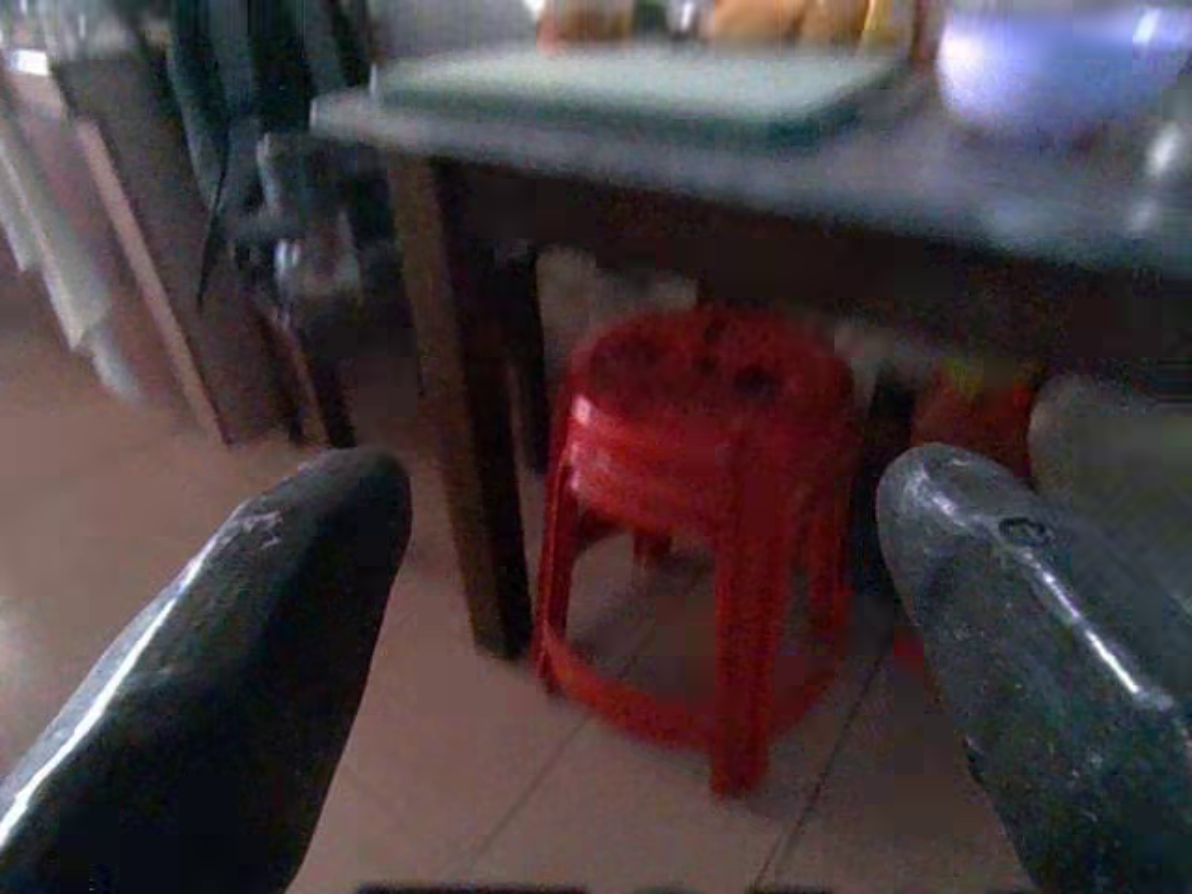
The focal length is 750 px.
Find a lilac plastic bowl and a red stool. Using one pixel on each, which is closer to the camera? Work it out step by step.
Lilac plastic bowl: pixel (1025, 75), depth ≈ 41.4 cm
Red stool: pixel (704, 423), depth ≈ 63.5 cm
Compare the depths: 41.4 < 63.5
Closer: lilac plastic bowl
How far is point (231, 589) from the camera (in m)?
0.064
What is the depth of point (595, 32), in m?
0.681
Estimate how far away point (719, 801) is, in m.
0.831
